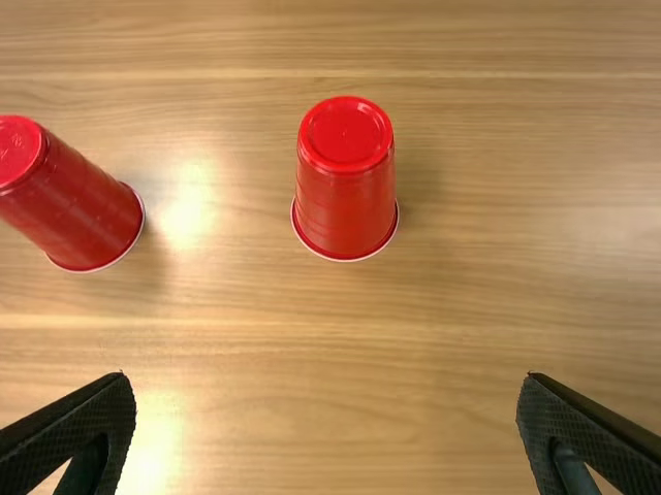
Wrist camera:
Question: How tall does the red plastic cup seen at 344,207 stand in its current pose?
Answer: about 11.4 cm

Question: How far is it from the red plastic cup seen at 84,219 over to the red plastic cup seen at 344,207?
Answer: about 20.7 cm

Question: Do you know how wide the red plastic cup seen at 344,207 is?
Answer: about 7.0 cm

